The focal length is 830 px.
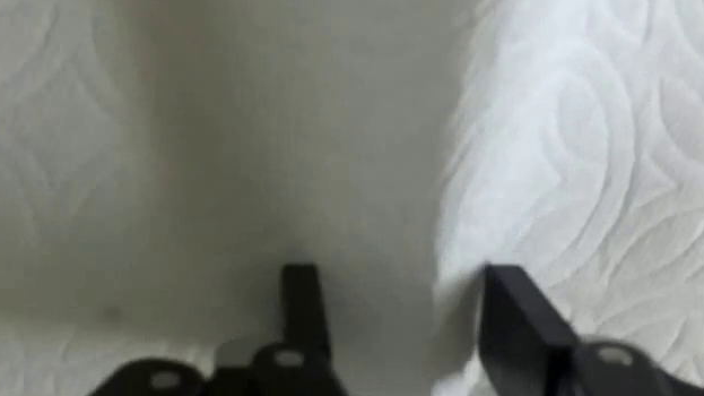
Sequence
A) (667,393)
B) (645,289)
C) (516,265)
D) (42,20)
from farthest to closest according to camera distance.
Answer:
(645,289) > (516,265) > (42,20) > (667,393)

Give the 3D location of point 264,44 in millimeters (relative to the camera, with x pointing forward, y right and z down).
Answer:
(158, -17, -29)

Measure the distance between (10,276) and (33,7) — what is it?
0.172 feet

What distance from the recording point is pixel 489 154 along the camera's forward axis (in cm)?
16.8

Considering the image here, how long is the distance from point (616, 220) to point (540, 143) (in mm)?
25

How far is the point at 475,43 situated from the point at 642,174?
0.050 meters

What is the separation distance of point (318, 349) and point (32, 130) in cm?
7.0

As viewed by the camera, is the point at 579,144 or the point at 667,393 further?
the point at 579,144

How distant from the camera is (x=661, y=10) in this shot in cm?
17.6

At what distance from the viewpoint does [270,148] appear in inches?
6.39

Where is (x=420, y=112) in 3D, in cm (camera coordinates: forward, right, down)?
(16.2, 1.3, -1.6)

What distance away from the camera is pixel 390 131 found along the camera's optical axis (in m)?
0.163

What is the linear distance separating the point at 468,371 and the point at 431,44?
0.071 metres

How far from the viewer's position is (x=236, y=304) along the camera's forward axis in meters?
0.169

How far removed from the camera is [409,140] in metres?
0.164

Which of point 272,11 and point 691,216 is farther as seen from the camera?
point 691,216

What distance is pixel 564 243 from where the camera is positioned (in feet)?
0.597

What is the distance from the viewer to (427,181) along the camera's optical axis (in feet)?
0.543

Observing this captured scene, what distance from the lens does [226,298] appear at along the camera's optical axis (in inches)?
6.61

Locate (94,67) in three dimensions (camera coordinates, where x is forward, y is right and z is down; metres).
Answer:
(0.153, -0.049, -0.025)

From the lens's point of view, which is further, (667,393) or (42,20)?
(42,20)

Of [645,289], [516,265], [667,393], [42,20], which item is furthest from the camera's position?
[645,289]
